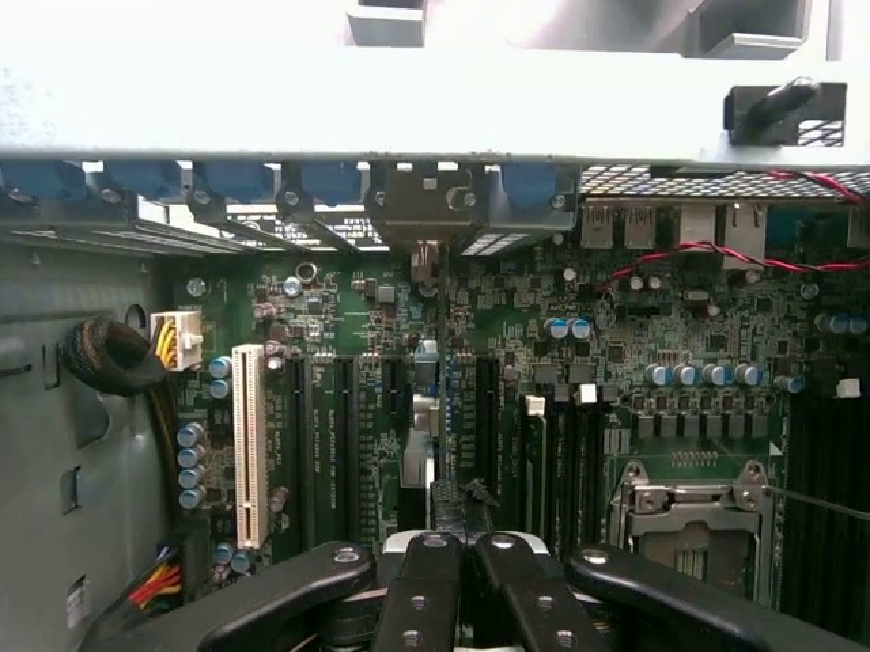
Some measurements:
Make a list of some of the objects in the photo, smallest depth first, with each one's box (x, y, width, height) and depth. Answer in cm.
- blue plastic clip: [500, 163, 57, 48]; 11.2 cm
- blue plastic clip: [300, 162, 62, 44]; 11.3 cm
- white power connector: [150, 311, 54, 61]; 21.4 cm
- white PCI slot: [231, 345, 38, 204]; 21.9 cm
- blue capacitor: [208, 356, 24, 23]; 22.6 cm
- blue capacitor: [208, 380, 23, 19]; 22.7 cm
- blue capacitor: [570, 318, 21, 22]; 22.7 cm
- blue capacitor: [177, 444, 28, 25]; 22.8 cm
- blue capacitor: [177, 422, 28, 26]; 22.8 cm
- blue capacitor: [178, 465, 27, 24]; 22.8 cm
- blue capacitor: [178, 486, 27, 23]; 22.9 cm
- black memory slot: [474, 357, 28, 143]; 23.2 cm
- blue capacitor: [213, 542, 22, 23]; 23.2 cm
- blue capacitor: [230, 550, 23, 25]; 23.3 cm
- green motherboard: [174, 234, 692, 366]; 23.3 cm
- blue capacitor: [848, 315, 22, 21]; 23.4 cm
- blue capacitor: [775, 375, 30, 19]; 23.4 cm
- black memory slot: [283, 357, 32, 193]; 23.5 cm
- black memory slot: [333, 356, 27, 185]; 23.5 cm

